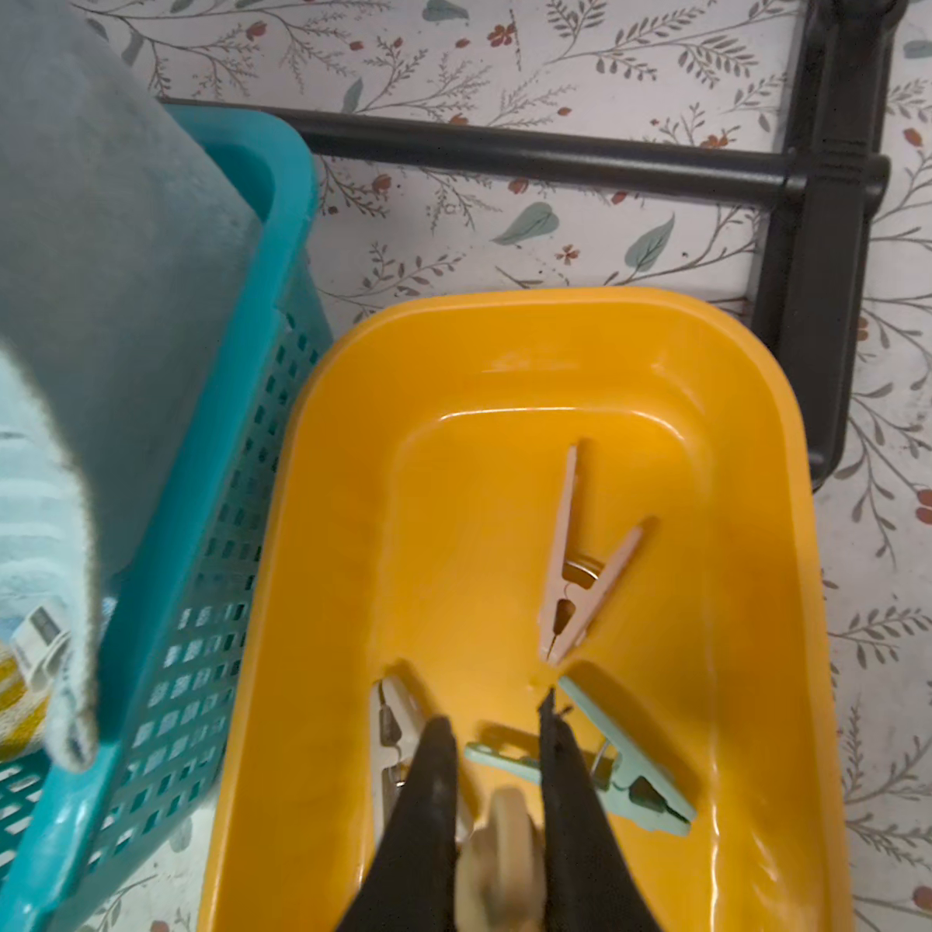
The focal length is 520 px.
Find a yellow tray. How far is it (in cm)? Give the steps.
Pixel: (803, 482)
Endpoints: (252, 610), (824, 610)
Size in pixels = 824 − 252 = 572 px
Actual size ≈ 16.1 cm
Distance = focal length × actual size ÷ size in pixels = 520 × 16.1 ÷ 572 = 14.6 cm
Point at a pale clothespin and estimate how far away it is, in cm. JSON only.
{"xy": [394, 744], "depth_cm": 19.4}
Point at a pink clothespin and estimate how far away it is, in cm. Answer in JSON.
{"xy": [576, 566], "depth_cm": 20.7}
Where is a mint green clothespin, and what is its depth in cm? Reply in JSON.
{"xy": [629, 763], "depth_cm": 17.8}
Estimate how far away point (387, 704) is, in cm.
20.0
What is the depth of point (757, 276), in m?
0.23
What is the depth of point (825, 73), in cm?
22.6
